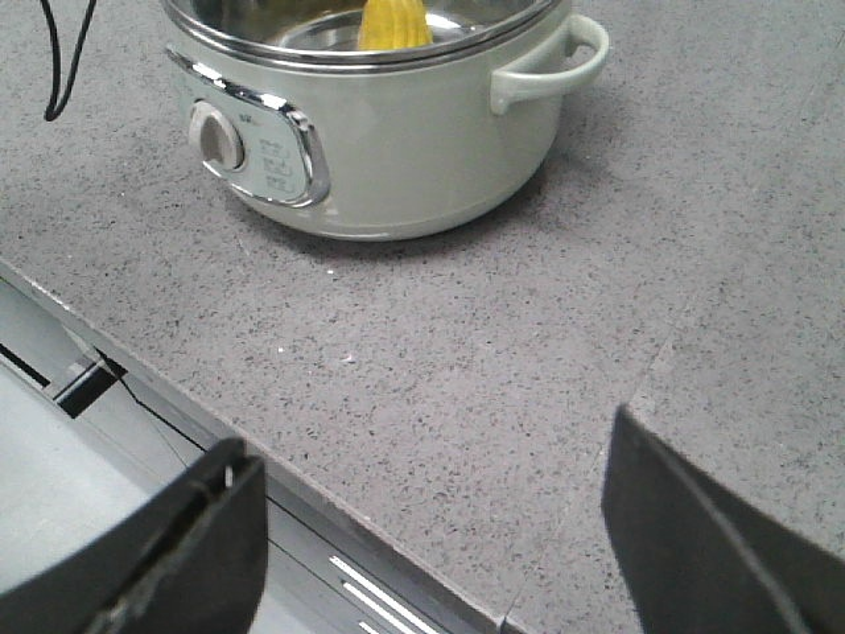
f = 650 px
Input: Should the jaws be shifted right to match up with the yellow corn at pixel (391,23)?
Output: no
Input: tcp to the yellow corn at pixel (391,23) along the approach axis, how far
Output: 35.4 cm
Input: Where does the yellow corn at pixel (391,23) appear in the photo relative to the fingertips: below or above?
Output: above
